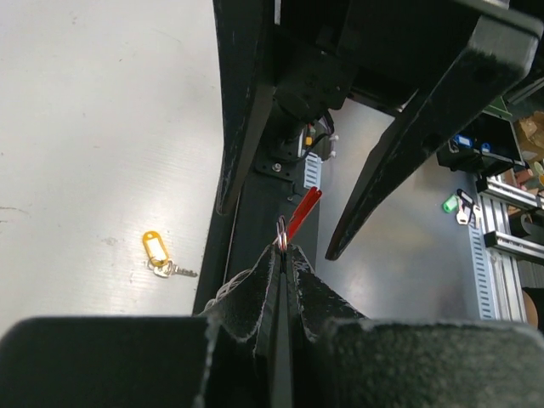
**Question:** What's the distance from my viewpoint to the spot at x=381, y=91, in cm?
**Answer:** 18.8 cm.

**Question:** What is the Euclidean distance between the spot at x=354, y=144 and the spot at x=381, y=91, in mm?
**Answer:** 499 mm.

